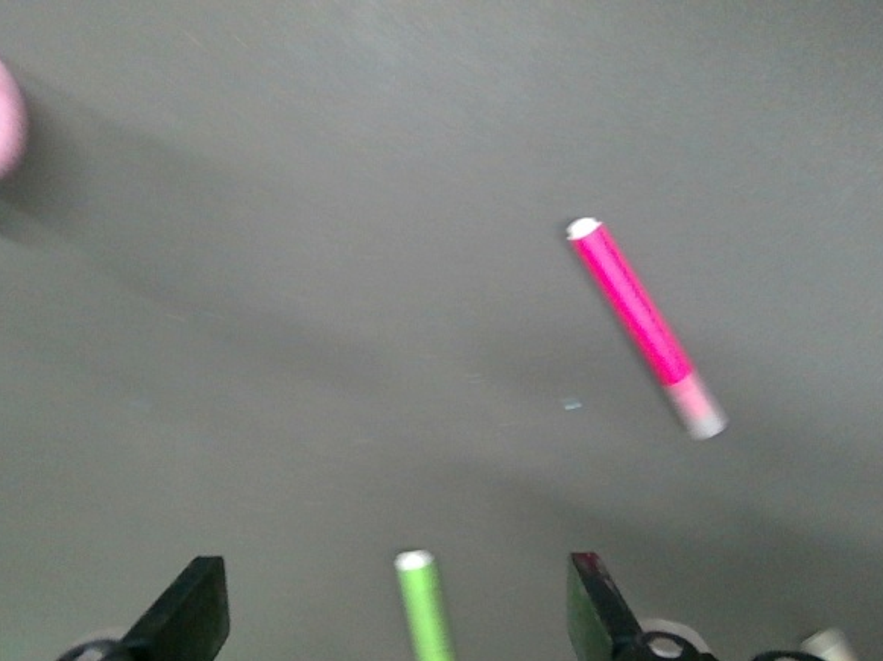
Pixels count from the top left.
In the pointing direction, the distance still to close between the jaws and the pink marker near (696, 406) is 15.3cm.
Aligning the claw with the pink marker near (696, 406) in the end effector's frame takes 14.9cm right and 3.0cm up.
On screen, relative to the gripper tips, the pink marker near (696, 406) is higher.
